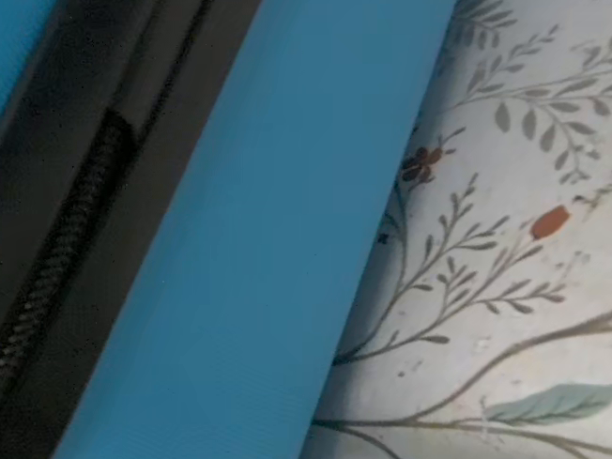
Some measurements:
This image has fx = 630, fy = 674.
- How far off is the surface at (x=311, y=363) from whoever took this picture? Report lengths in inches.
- 6.4 inches.
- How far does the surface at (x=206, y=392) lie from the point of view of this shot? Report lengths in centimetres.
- 13.1 centimetres.
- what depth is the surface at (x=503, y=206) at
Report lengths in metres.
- 0.184 metres.
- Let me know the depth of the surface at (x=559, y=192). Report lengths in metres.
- 0.177 metres.
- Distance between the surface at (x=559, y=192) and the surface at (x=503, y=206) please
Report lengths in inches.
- 0.5 inches.
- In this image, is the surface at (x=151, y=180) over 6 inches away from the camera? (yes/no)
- No.
